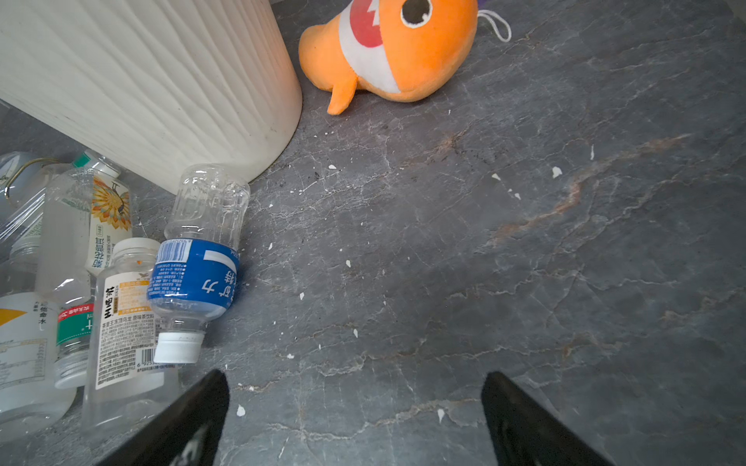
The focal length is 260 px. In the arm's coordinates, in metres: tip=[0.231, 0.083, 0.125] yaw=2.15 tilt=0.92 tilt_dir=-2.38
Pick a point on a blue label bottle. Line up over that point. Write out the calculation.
Blue label bottle: at (197, 270)
Going straight down, the gripper lands at: (390, 370)
Offset right in the picture ≈ -0.142 m
Offset up in the picture ≈ 0.069 m
Picture right, in the arm's axes = (cos(yaw), sin(yaw)) = (cos(2.15), sin(2.15)) = (-0.547, 0.837)
Picture up, in the arm's axes = (-sin(yaw), cos(yaw)) = (-0.837, -0.547)
Move = offset right × picture right + offset up × picture up = -0.142 × (-0.547, 0.837) + 0.069 × (-0.837, -0.547) = (0.020, -0.157) m
Goal = tip + move = (0.231, 0.083) + (0.020, -0.157) = (0.251, -0.074) m
Distance to move = √(0.020² + (-0.157)²) = 0.158 m
Already lined up (within 0.02 m)? 0.158 ≥ 0.02, so no
